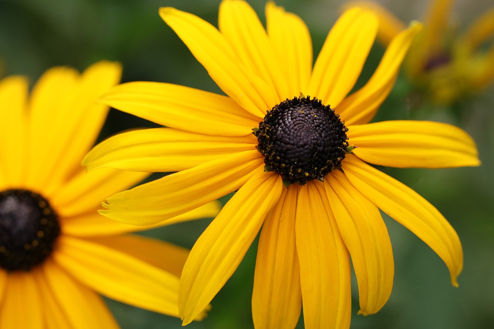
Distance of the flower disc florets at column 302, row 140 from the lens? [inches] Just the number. 4.9
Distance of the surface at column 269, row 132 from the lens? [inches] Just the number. 5.0
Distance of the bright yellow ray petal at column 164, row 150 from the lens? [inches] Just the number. 4.9
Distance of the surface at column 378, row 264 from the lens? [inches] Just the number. 4.9
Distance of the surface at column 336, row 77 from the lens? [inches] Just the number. 5.4
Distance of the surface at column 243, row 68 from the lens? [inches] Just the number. 5.2
